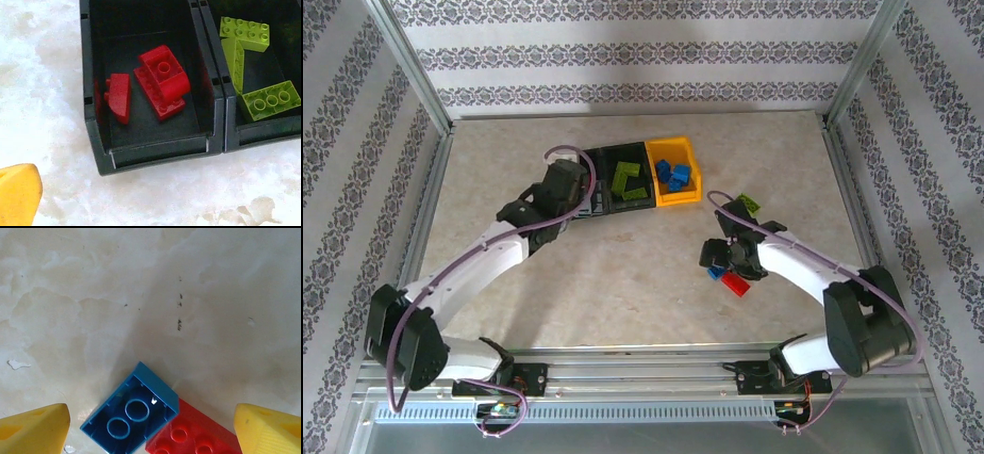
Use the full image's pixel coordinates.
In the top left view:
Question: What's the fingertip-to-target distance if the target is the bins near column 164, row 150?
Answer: The gap is 162 mm.

